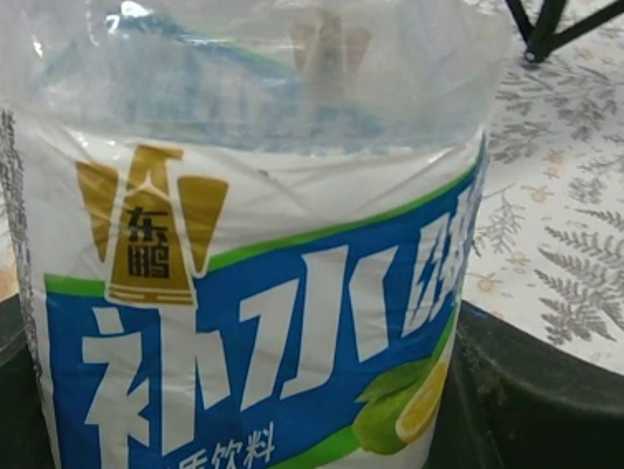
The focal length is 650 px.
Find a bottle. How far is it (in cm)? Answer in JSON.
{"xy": [283, 191], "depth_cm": 6.4}
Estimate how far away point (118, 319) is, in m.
0.070
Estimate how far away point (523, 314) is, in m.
0.407
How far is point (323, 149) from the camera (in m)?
0.064
